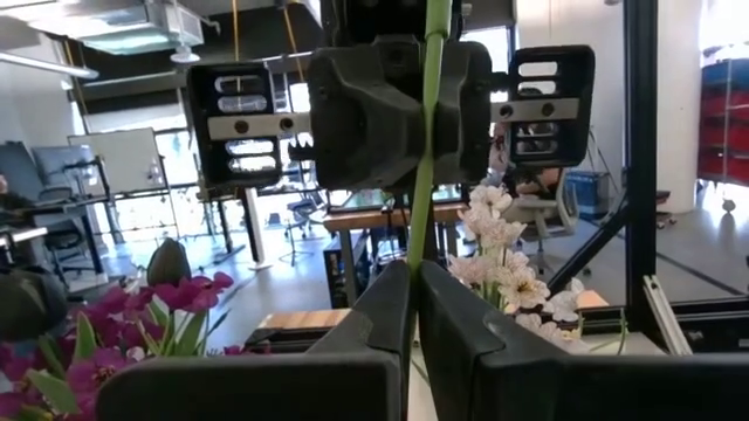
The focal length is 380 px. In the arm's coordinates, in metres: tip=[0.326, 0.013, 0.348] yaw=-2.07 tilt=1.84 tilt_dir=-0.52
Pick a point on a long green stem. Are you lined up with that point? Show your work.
Long green stem: pixel (427, 139)
Where the gripper would land, going straight down: (413, 280)
Error right in the image ≈ 0.009 m
Error up in the image ≈ 0.010 m
Image right, in the arm's axes = (cos(yaw), sin(yaw)) = (cos(-2.07), sin(-2.07)) = (-0.479, -0.878)
Image up, in the arm's axes = (-sin(yaw), cos(yaw)) = (0.878, -0.479)
Move = error right * image right + error up * image up = 0.009 * (-0.479, -0.878) + 0.010 * (0.878, -0.479) = (0.004, -0.013) m
Goal = tip + move = (0.326, 0.013) + (0.004, -0.013) = (0.330, 0.000) m
Distance to move = sqrt(0.004^2 + (-0.013)^2) = 0.014 m
Lined up (within 0.02 m)? 0.014 < 0.02, so yes
